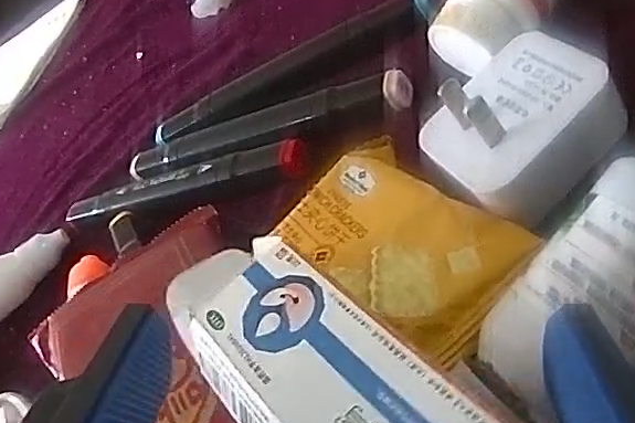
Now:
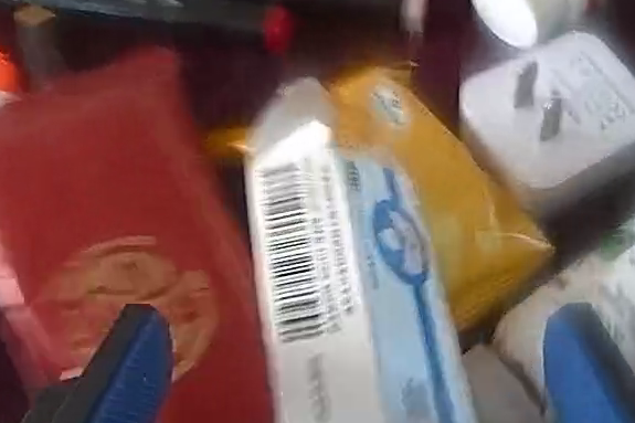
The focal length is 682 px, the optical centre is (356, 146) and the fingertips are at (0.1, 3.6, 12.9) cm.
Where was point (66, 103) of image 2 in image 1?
[125, 270]
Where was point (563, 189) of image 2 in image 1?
[521, 181]
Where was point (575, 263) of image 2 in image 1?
[545, 247]
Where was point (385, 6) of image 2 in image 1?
[373, 97]
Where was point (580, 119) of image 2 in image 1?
[526, 112]
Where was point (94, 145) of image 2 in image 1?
[137, 293]
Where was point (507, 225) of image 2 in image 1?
[482, 238]
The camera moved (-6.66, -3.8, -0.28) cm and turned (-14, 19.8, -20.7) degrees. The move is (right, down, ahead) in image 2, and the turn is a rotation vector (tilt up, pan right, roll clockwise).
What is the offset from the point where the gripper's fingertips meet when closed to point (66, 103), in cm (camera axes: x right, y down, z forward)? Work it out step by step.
Same point in image 1: (125, 270)
Lens distortion: noticeable, but triangulation still works here
Without the rotation = (125, 270) rotated by (14, -19.8, 20.7) degrees = (-188, -46)
Shift in x = -188 - 66 = -254 px
Pixels from centre = -188 - 356 = -544 px
Depth = (focal length · move right - pixels from centre · move ahead) / shift = (682 · (-6.66) - (-544) · (-0.28)) / (-254) = (-4542.12 - 152.32) / (-254) = -4694.44 / (-254) = 18.5 cm
Right of the camera ≈ -8.4 cm
Down from the camera ≈ -1.3 cm
From the fingertips = (right, down, depth) - fingertips = (-8.4, -1.3, 18.5) - (0.1, 3.6, 12.9) = (-8.5, -4.9, 5.6) cm
Would the fingertips close on that exact spot? no
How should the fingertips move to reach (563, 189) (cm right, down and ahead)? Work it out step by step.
Same point in image 1: (521, 181)
Lens distortion: small
Without the rotation = (521, 181) rotated by (14, -19.8, 20.7) degrees = (294, 29)
Shift in x = 294 - 563 = -269 px
Pixels from centre = 294 - 356 = -62 px
Depth = (focal length · move right - pixels from centre · move ahead) / shift = (682 · (-6.66) - (-62) · (-0.28)) / (-269) = (-4542.12 - 17.36) / (-269) = -4559.48 / (-269) = 16.9 cm
Right of the camera ≈ 5.4 cm
Down from the camera ≈ 1.1 cm
From the fingertips = (right, down, depth) - fingertips = (5.4, 1.1, 16.9) - (0.1, 3.6, 12.9) = (5.3, -2.5, 4.0) cm
Would the fingertips close on that exact spot? no
